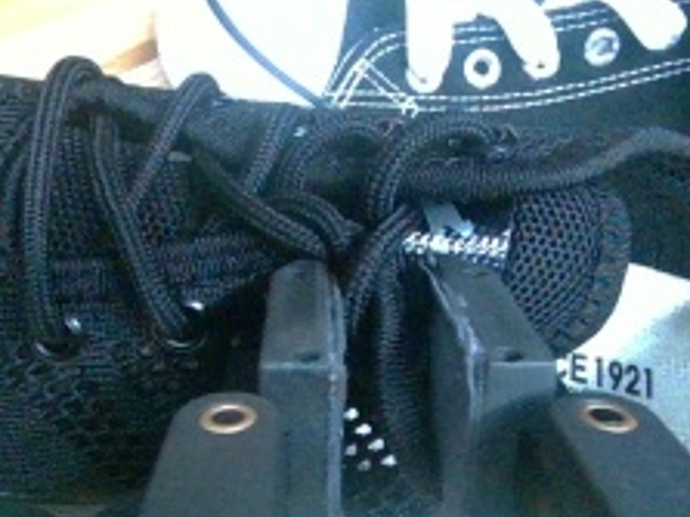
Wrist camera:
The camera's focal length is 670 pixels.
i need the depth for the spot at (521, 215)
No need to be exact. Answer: That's 0.11 m.
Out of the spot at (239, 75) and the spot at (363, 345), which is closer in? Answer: Pretty sure it's the spot at (363, 345).
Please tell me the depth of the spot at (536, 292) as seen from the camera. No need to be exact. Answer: Looks like 0.11 m.
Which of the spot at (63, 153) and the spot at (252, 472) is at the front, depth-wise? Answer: The spot at (252, 472) is nearer the lens.
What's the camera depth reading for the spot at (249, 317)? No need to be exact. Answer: It's about 0.11 m away.
